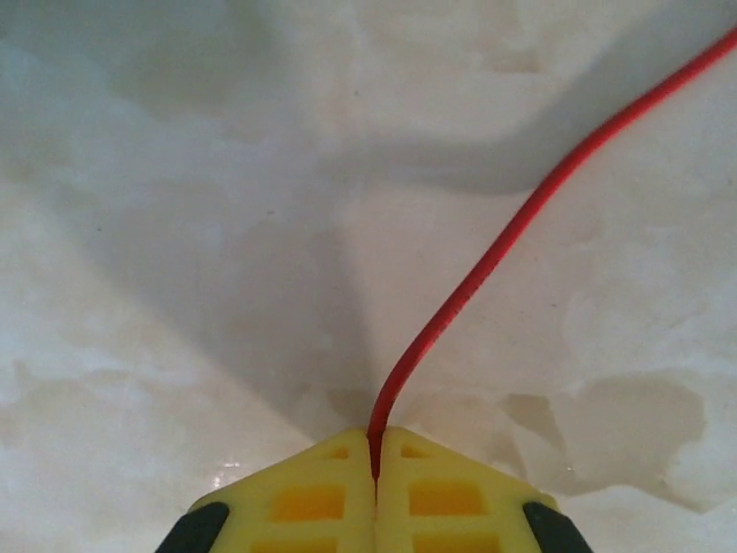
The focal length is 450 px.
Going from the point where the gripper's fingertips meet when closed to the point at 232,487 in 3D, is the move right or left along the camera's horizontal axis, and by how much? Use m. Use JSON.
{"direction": "left", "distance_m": 0.021}

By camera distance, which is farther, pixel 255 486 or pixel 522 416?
pixel 522 416

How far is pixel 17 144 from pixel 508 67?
10.3 cm

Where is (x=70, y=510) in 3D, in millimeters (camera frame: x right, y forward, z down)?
(-67, 100, 51)

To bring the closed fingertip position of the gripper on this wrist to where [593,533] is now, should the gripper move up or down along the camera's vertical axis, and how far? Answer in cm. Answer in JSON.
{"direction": "down", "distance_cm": 1.7}

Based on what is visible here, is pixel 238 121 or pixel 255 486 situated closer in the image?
pixel 255 486

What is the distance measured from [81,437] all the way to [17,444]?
15mm

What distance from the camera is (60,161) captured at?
0.095m

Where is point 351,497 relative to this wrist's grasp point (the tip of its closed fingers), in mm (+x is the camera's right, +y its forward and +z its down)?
(-3, -28, -4)

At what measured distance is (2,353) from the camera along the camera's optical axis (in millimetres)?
99

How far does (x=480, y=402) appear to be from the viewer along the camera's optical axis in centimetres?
9.3

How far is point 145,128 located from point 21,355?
57mm

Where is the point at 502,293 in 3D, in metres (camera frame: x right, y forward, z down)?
(0.027, 0.091, 0.002)

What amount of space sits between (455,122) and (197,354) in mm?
71

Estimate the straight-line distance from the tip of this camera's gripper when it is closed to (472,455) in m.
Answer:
0.021

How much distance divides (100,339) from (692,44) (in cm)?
13.3

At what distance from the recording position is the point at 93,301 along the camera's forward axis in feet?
0.317

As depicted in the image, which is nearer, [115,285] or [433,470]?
[433,470]

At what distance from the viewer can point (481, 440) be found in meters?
0.093

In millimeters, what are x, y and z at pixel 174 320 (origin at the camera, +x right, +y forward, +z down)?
(-41, 96, 8)

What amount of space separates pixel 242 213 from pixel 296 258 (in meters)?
0.015

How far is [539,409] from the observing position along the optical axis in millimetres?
92

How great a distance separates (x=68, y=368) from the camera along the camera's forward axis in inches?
3.86

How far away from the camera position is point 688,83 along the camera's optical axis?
0.086 m

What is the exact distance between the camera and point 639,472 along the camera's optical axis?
0.092 m
